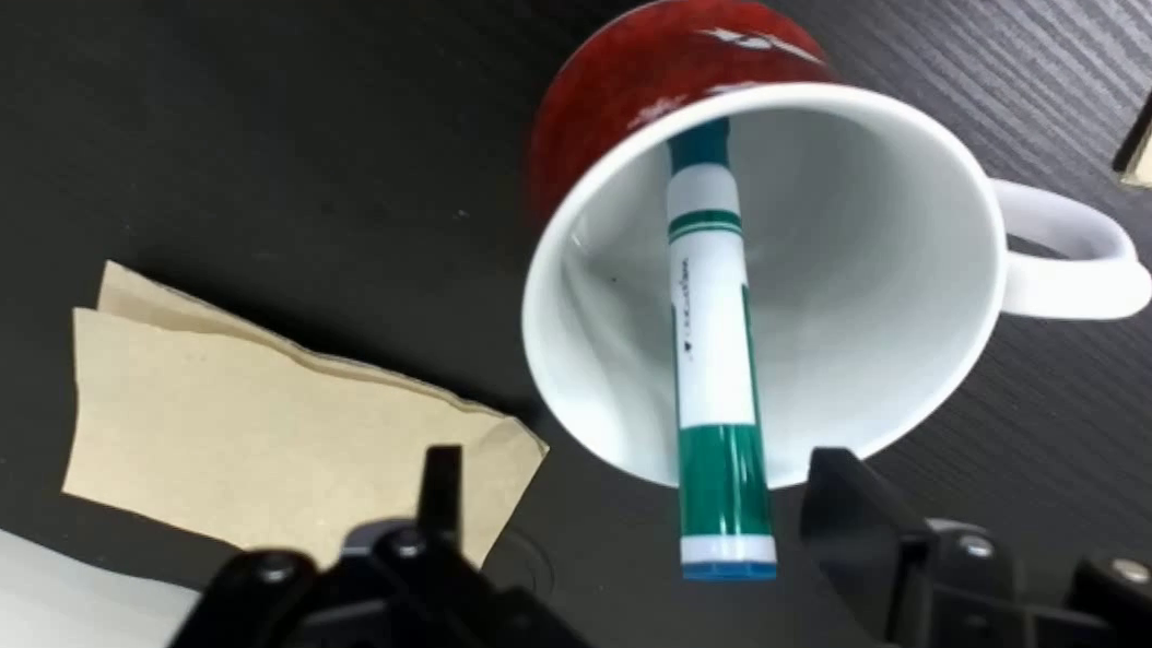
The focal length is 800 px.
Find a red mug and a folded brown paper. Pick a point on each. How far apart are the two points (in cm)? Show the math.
Red mug: at (669, 70), depth ≈ 16.2 cm
Folded brown paper: at (270, 427), depth ≈ 29.2 cm
Offset in the image plane ≈ 13.9 cm
Depth offset = 29.2 − 16.2 = 13.0 cm
Total distance = √(offset in the image plane² + depth offset²) = √(13.9² + 13.0²) = 19.0 cm
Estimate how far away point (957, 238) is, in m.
0.16
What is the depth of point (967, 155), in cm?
14.0
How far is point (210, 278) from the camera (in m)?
0.26
